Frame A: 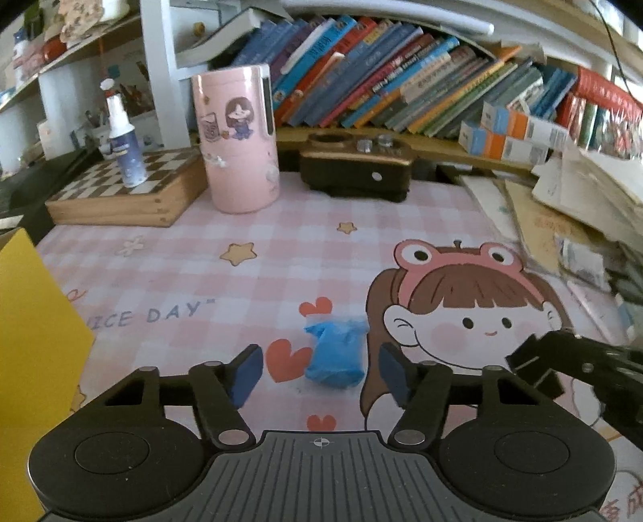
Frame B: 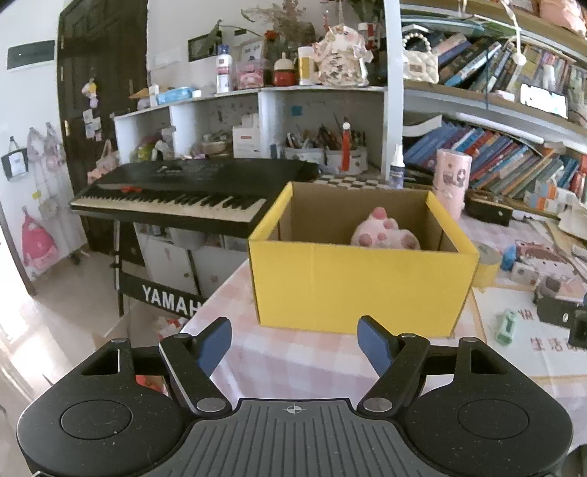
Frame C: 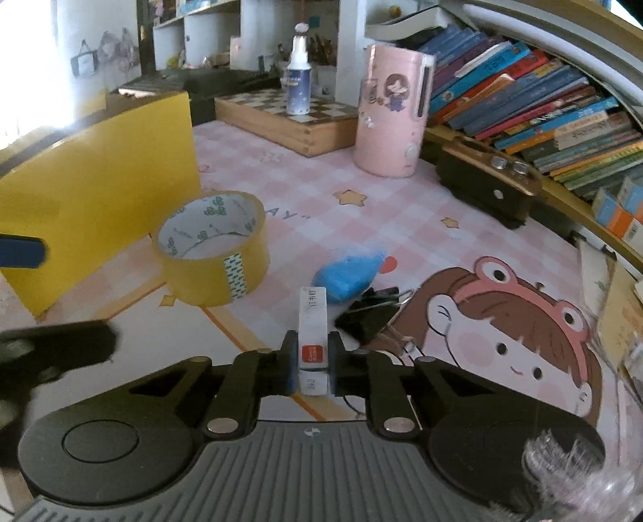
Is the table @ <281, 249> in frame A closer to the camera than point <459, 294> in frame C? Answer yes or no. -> no
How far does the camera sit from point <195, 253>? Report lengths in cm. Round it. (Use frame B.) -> 121 centimetres
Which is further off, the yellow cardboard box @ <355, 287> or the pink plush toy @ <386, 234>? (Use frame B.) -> the pink plush toy
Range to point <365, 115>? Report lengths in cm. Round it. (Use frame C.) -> 32 centimetres
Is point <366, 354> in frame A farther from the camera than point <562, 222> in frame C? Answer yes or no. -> no
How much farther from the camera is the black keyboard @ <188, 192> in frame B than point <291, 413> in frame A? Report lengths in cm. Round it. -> 60 centimetres
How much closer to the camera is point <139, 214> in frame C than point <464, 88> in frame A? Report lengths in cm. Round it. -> 11 centimetres
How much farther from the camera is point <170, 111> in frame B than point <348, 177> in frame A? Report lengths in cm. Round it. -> 61 centimetres
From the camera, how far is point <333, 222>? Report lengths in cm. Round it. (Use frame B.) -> 47 centimetres
